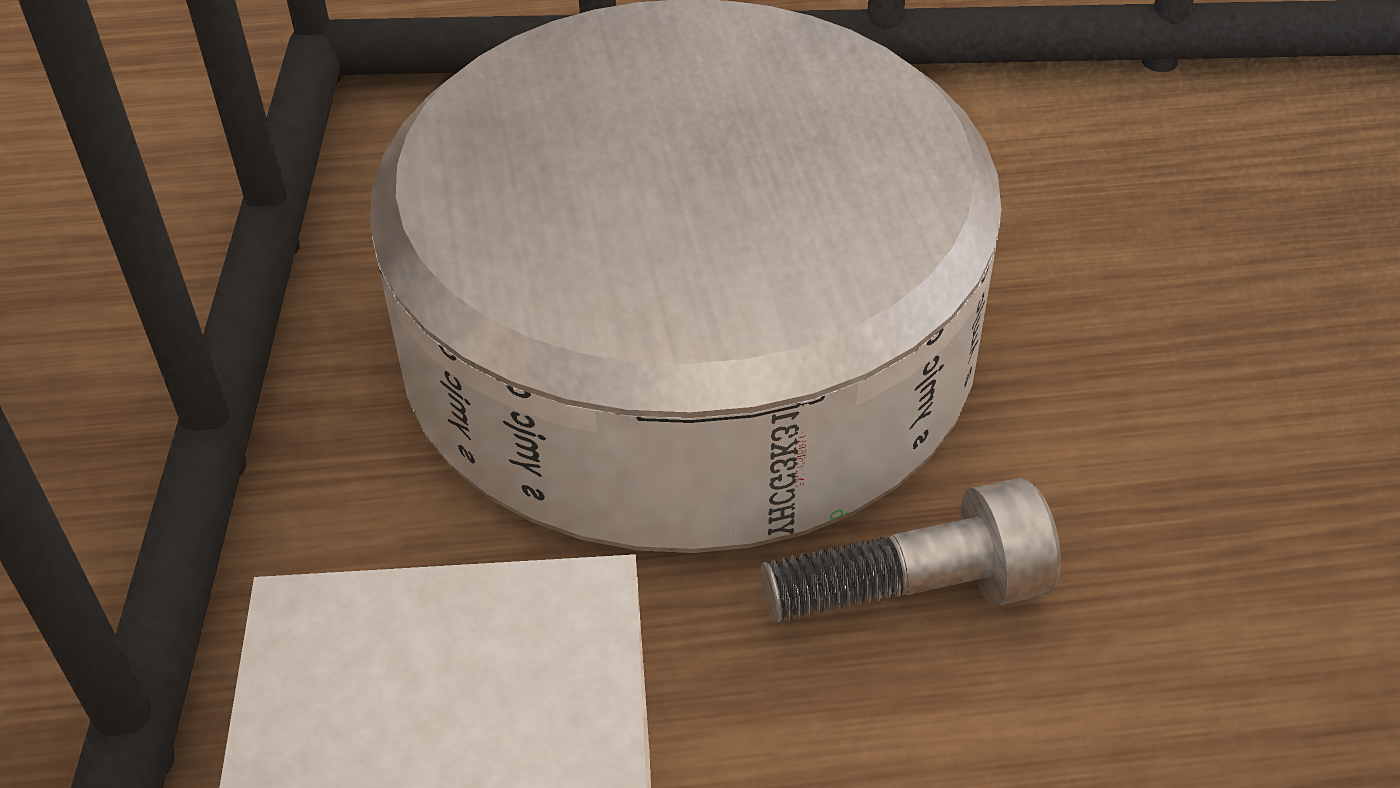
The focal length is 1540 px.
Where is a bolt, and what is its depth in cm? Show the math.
Pixel: (966, 550)
Edge pixels: (764, 595), (1056, 530)
Span in pixels = √((1056 - 764)² + (595 - 530)²) = 299 px
Actual span ≈ 3.7 cm
Depth = focal length × actual span / span in pixels = 1540 × 3.7 / 299 = 19.1 cm
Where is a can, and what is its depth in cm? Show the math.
Pixel: (687, 272)
Edge pixels: (381, 276), (990, 276)
Span in pixels = 990 - 381 = 609 px
Actual span ≈ 7.8 cm
Depth = focal length × actual span / span in pixels = 1540 × 7.8 / 609 = 19.7 cm
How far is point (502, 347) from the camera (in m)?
0.18
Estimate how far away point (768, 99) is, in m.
0.21
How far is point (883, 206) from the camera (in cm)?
19.9
